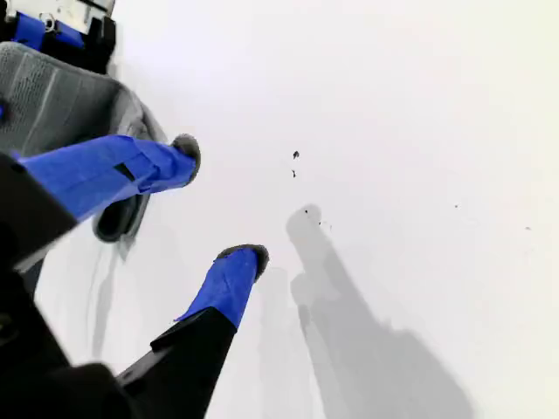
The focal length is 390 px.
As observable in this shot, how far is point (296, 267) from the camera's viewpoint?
0.15 metres

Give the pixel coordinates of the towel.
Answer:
(51, 106)

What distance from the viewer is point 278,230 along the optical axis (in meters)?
0.16

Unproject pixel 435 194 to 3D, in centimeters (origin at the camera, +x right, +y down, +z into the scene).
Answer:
(4.3, -0.4, 11.0)

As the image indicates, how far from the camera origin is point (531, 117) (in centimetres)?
9.4

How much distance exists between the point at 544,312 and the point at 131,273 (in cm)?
26.2

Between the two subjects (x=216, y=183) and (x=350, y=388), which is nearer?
(x=350, y=388)

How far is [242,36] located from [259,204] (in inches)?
4.21

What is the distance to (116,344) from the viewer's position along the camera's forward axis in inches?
11.34

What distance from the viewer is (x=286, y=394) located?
14.2cm

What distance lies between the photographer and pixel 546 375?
82mm

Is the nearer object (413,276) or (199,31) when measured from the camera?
(413,276)

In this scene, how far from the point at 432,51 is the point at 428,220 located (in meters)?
0.05

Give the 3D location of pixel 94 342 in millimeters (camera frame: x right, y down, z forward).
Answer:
(-155, 110, 327)

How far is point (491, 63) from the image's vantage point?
0.10 metres

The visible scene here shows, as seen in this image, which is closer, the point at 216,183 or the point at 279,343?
the point at 279,343

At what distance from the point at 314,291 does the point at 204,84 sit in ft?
0.54

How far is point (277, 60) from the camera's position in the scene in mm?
188
